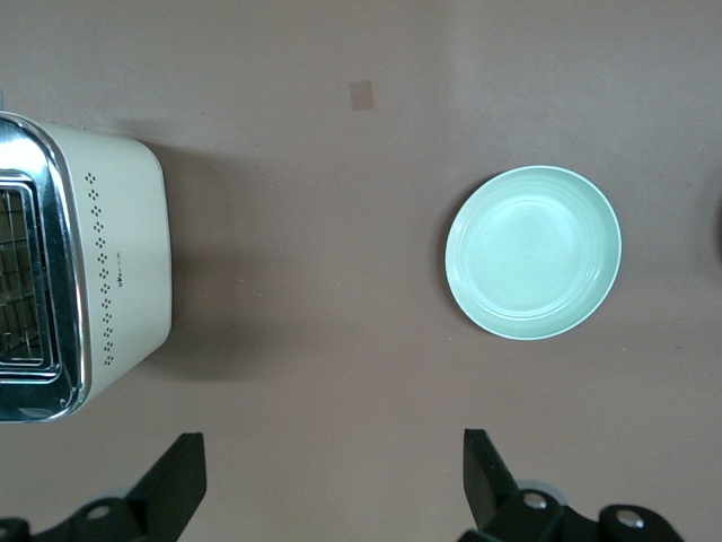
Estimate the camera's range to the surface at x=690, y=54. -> Somewhere near 46.9 cm.
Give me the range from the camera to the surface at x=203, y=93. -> Maybe 47.8 cm.
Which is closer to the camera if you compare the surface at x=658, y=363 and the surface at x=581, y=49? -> That's the surface at x=581, y=49.
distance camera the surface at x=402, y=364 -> Looks like 54.2 cm.
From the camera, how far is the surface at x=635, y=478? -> It's 57.4 cm away.
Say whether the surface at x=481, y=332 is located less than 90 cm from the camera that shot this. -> Yes
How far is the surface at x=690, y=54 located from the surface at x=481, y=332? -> 37.8 cm
